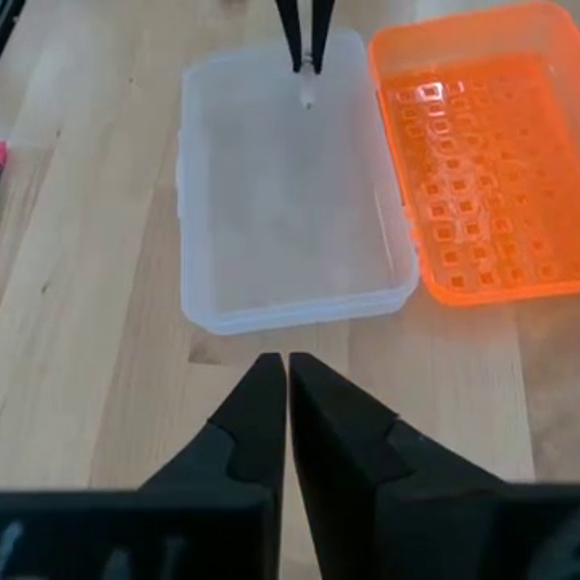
Depth-wise, along the approach, the lid at (x=297, y=242) lies in front of the fingers by 23 centimeters.
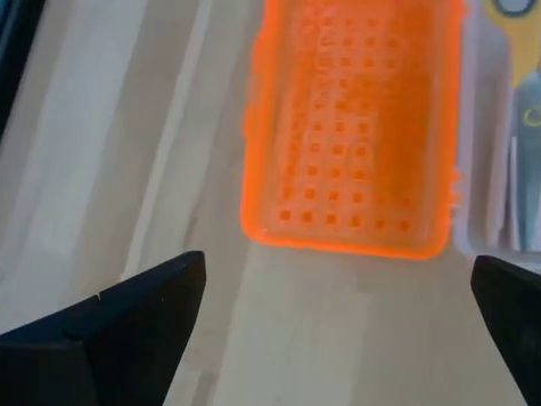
Depth-wise, along the approach, the orange lid lies in front of the fingers by 18 centimeters.
